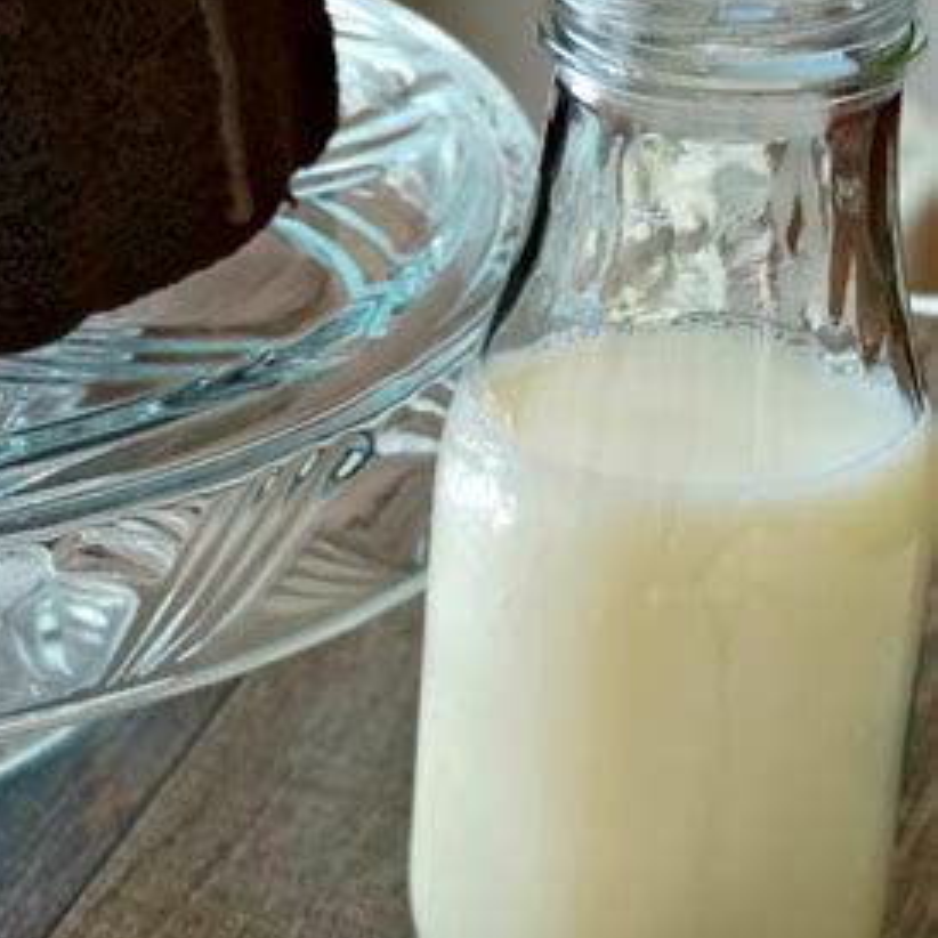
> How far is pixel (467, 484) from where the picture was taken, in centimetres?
about 63.8 cm
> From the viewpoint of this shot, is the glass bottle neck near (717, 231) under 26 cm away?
no
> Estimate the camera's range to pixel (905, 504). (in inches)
about 24.7 in
